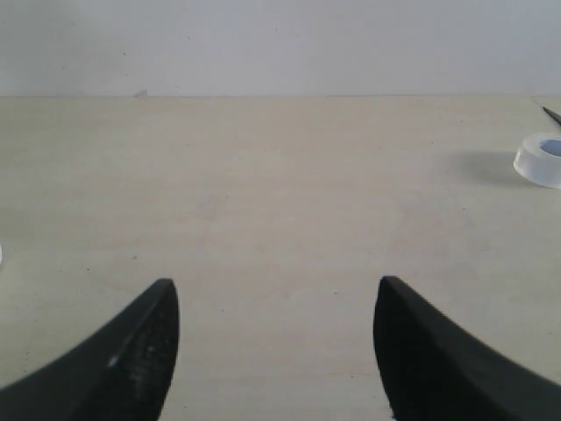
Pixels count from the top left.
true distance the beige table at (262, 202) to the white wall at (262, 43) (mm):
282
true distance the point at (184, 72) to the point at (168, 258) (mm):
365
true distance the point at (31, 295) to the point at (198, 153) (mm):
245
true distance the point at (435, 295) to the point at (538, 113) (mm):
400
the white wall at (262, 43) camera distance (mm):
620
the beige table at (262, 202) depth (mm):
446
the point at (538, 113) camera distance (mm):
600
